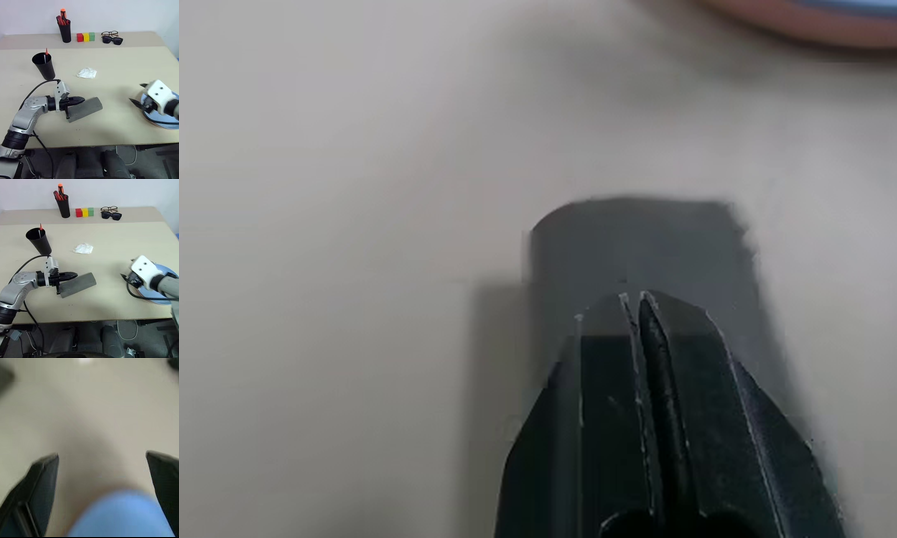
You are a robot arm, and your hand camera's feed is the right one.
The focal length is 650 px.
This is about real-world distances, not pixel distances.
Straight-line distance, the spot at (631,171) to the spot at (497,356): 0.088 metres.
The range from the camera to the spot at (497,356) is 0.165 metres.
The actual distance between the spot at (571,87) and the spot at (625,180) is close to 0.063 metres.
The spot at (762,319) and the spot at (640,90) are 0.129 metres apart.
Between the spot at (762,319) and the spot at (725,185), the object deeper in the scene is the spot at (725,185).
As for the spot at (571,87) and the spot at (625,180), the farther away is the spot at (571,87).
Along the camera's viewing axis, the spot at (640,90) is 0.262 metres out.
